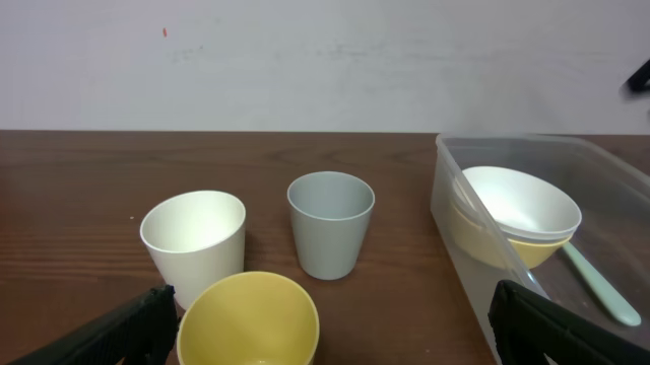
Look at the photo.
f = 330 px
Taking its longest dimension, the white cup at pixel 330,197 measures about 10.2cm.
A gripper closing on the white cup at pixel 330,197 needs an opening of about 6.3cm.
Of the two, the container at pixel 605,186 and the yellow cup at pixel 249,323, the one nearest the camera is the yellow cup.
